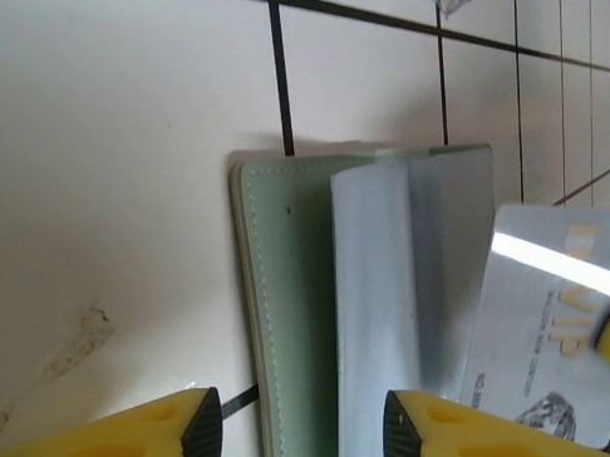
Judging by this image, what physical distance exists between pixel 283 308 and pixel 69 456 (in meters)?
0.067

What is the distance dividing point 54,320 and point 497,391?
141 millimetres

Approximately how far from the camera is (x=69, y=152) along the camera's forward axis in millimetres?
90

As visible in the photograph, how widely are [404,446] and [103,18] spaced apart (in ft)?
0.308

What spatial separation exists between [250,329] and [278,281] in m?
0.014

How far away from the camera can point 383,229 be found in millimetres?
144

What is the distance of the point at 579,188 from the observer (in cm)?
40.7

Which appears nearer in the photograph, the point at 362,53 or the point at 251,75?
the point at 251,75

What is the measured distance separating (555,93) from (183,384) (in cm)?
33.3

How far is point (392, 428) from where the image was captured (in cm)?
8.8

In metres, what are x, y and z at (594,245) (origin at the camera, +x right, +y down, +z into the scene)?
(0.086, 0.005, 0.148)

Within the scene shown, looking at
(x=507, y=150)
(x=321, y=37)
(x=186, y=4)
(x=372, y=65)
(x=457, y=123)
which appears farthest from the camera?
(x=507, y=150)

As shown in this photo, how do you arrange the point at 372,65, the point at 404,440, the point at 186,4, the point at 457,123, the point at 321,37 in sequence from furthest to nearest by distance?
the point at 457,123
the point at 372,65
the point at 321,37
the point at 186,4
the point at 404,440

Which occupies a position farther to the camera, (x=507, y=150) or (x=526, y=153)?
(x=526, y=153)

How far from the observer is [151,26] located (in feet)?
0.334

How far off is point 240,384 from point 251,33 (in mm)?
88

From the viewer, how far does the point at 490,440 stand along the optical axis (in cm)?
7.0

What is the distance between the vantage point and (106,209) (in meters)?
0.095

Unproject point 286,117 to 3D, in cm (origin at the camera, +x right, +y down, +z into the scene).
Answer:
(-0.5, -3.0, 13.4)

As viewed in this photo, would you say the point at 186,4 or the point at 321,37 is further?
the point at 321,37

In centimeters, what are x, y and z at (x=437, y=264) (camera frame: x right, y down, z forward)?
(4.9, 1.3, 18.4)

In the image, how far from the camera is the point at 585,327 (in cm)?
15.8

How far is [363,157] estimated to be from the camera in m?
0.161
